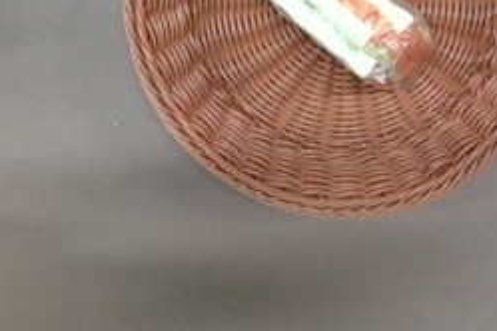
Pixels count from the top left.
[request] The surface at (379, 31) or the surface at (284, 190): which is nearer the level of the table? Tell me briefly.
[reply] The one that's lower is the surface at (284, 190).
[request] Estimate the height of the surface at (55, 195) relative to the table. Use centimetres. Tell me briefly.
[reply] The surface at (55, 195) is 0.0 cm above the table.
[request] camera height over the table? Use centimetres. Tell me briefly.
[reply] The camera is 57.4 cm above the table.
